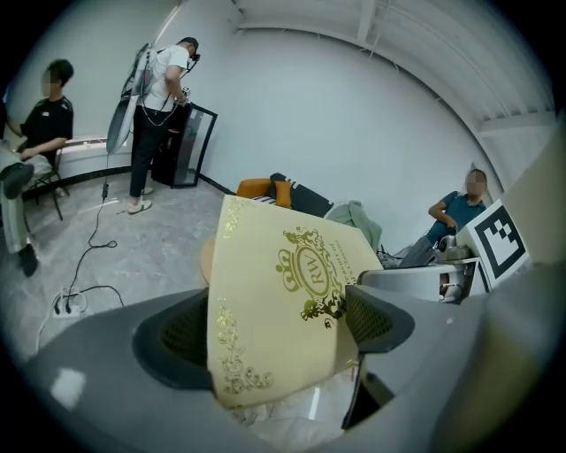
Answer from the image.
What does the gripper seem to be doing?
It is gripping a flat cream item with gold decoration between its two jaws.

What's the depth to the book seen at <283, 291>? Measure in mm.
99 millimeters.

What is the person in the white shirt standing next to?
They are standing next to a dark, upright panel or cabinet-like object by the wall.

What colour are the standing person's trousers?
Black

